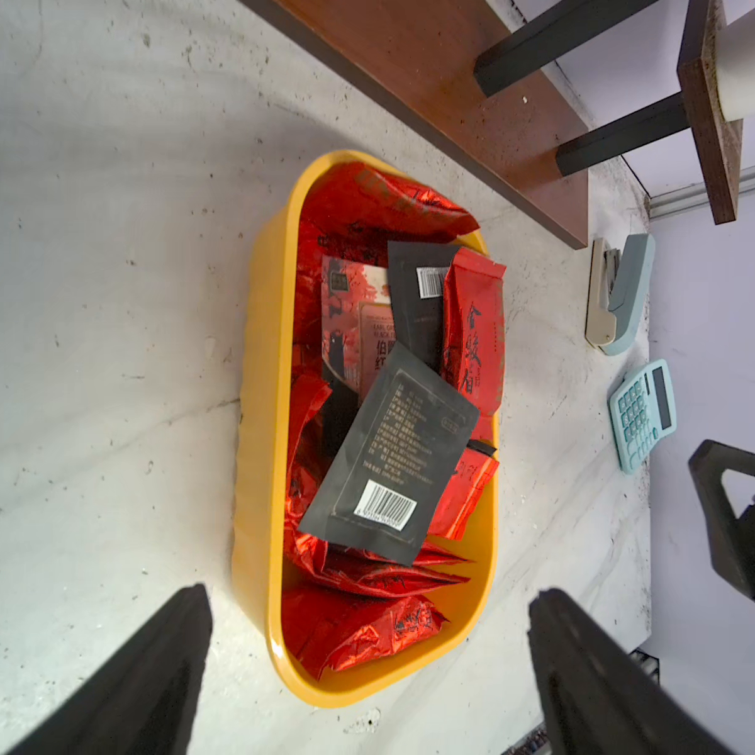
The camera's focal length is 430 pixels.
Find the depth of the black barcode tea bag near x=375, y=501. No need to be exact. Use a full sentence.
The camera is separated from the black barcode tea bag near x=375, y=501 by 20 cm.
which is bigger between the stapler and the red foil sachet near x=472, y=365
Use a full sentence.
Physically, out of the red foil sachet near x=472, y=365 and the stapler, the larger is the stapler.
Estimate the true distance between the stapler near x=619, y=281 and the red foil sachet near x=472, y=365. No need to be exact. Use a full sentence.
The Euclidean distance from the stapler near x=619, y=281 to the red foil sachet near x=472, y=365 measures 41 cm.
